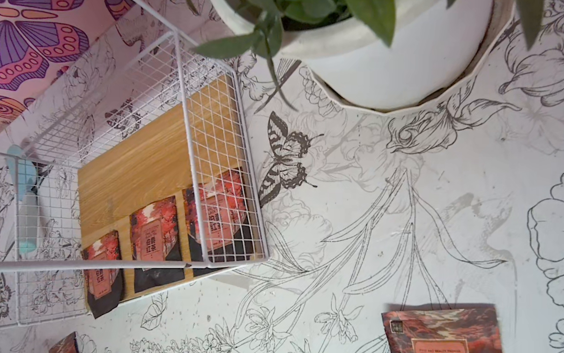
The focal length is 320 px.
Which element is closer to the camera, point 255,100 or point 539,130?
point 539,130

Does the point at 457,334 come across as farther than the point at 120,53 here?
No

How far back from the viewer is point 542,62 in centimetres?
21.1

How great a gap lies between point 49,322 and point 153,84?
0.377 m

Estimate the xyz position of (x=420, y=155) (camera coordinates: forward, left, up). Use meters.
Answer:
(0.244, -0.110, 0.015)

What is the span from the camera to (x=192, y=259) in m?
0.330

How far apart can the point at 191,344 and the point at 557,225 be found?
346 mm

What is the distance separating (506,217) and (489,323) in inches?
2.71

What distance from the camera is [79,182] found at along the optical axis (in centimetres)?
48.3

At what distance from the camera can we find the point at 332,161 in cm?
28.5

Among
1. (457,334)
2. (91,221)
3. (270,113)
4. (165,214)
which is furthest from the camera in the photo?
(91,221)

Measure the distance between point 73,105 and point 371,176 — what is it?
503 mm

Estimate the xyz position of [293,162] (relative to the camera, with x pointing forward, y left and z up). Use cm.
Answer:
(30.6, -1.2, 1.2)

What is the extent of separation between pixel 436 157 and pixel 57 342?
0.563m

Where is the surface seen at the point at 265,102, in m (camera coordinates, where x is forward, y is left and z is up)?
(0.335, 0.016, 0.069)

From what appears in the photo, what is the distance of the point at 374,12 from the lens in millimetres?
90

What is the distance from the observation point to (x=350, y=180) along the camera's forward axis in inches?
10.73

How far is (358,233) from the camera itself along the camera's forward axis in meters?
0.260

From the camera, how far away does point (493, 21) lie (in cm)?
22.6

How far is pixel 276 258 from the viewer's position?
0.299 metres

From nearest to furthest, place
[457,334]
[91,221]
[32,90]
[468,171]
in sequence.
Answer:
[457,334], [468,171], [91,221], [32,90]

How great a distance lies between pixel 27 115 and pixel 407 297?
706 millimetres

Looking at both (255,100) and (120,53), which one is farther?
(120,53)
